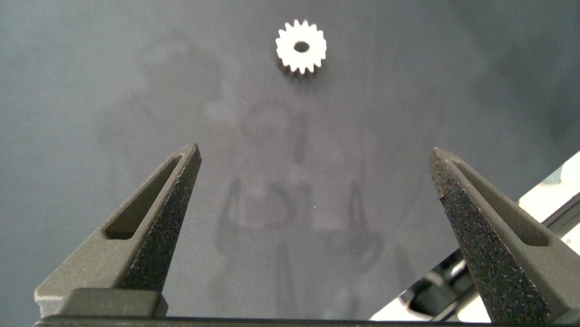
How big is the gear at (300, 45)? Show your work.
True size ≈ 4.2 cm
Edges: (300, 24), (300, 74)
Size in the image = 74 - 24 = 50 px
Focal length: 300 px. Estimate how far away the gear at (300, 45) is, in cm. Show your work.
Depth = focal length · true size / size in the image = 300 · 4.2 / 50 = 25.2 cm
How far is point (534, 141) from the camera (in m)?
0.286
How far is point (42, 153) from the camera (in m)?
0.250
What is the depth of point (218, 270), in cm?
25.6
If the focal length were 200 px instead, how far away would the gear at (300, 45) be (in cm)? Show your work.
Depth = focal length · true size / size in the image = 200 · 4.2 / 50 = 16.8 cm
